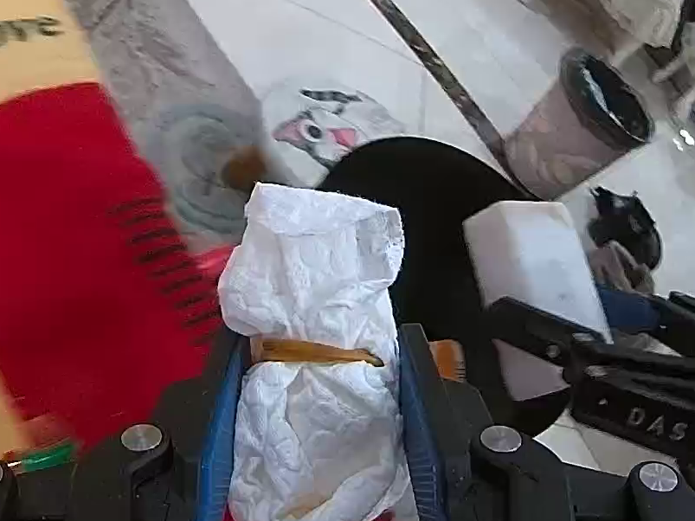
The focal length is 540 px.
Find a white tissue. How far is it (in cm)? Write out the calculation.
Location: (314, 266)
Edge pixels: (246, 376), (395, 373)
Size in pixels = sqrt((395 - 246)^2 + (376 - 373)^2) = 149 px
Physical size ≈ 3.0 cm
Distance = focal length * physical size / size in pixels = 540 * 3.0 / 149 = 10.9 cm
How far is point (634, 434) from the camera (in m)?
0.141
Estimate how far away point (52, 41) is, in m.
0.234
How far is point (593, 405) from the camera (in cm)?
15.1
